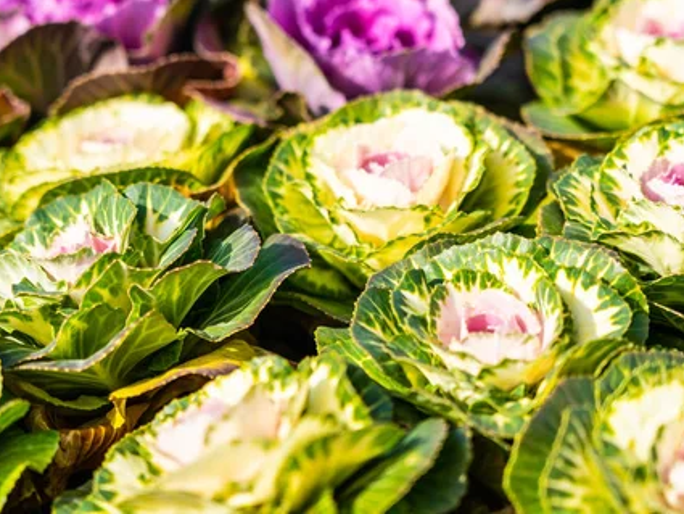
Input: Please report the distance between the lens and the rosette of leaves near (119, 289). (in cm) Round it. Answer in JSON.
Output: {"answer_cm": 112}
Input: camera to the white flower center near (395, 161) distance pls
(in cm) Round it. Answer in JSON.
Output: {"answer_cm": 121}
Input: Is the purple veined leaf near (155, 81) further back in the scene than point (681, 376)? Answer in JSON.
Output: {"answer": true}
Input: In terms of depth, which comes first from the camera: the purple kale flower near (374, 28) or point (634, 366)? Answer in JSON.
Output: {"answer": "point (634, 366)"}
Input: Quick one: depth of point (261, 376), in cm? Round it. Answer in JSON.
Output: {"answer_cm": 105}
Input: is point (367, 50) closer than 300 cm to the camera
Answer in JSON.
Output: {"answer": true}
